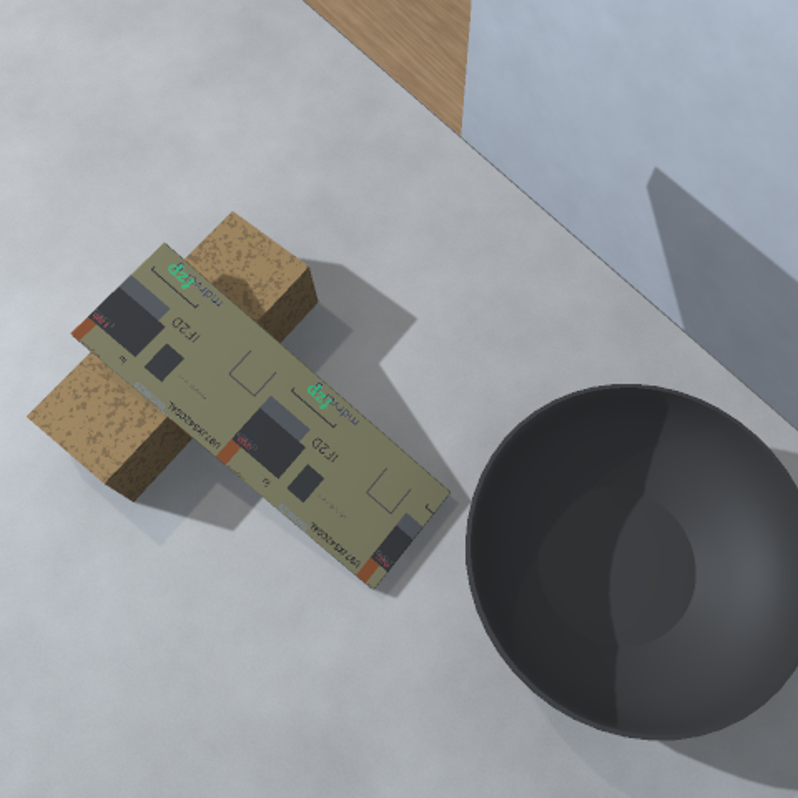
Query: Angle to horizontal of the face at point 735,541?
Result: 35°
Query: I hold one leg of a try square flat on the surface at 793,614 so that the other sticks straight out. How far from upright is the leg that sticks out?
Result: 77°
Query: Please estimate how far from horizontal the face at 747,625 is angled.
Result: 43°
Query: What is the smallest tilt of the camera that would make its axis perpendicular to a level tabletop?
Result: 20°
